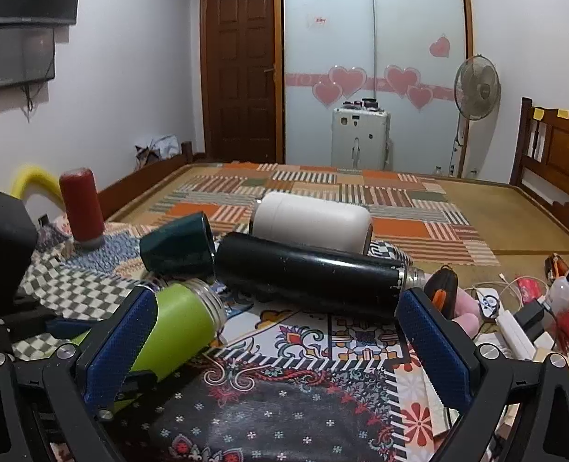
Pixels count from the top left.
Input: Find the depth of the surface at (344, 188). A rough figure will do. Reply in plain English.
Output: 1.1 metres from the camera.
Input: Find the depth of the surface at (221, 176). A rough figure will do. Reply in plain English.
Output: 1.3 metres from the camera.
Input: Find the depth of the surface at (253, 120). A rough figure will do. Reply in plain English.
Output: 2.7 metres from the camera.
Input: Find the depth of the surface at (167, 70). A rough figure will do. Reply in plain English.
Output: 2.1 metres from the camera.
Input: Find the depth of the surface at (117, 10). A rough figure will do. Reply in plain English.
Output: 1.2 metres from the camera.
